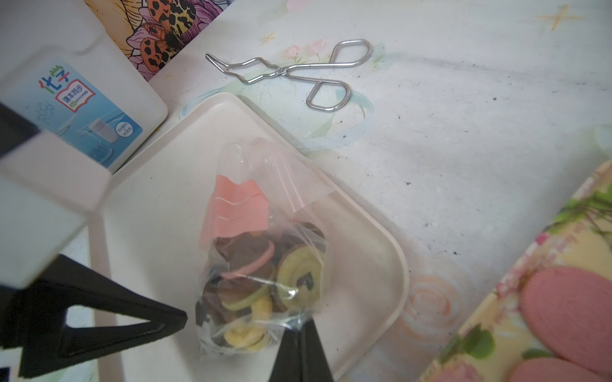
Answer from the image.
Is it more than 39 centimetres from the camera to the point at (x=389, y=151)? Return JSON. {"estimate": false}
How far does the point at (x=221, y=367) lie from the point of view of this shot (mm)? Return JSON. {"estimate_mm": 144}
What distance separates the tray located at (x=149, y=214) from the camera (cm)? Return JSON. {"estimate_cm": 23}
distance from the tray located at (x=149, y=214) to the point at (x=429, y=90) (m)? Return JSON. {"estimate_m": 0.30}
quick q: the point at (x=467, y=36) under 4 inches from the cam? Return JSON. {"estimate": false}
